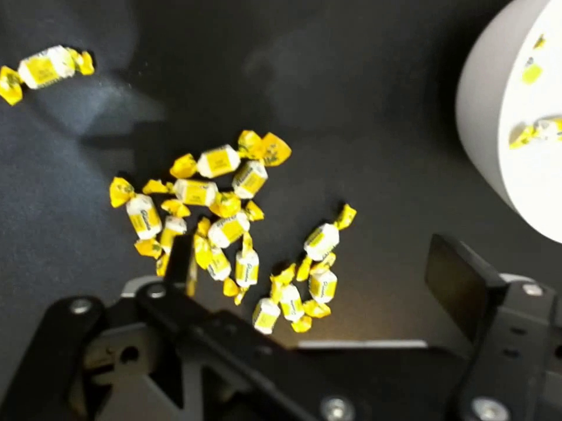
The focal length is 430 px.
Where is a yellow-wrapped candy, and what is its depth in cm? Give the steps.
Pixel: (321, 241)
Edge pixels: (299, 266), (352, 208)
Size in pixels = sqrt((352 - 299)**2 + (266 - 208)**2) = 79 px
True size ~ 5.3 cm
Depth = focal length * true size / size in pixels = 430 * 5.3 / 79 = 28.8 cm
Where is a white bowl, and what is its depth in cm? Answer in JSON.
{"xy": [545, 176], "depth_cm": 28.9}
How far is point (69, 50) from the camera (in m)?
0.224
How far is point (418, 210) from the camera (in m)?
0.310
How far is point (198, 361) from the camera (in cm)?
9.3
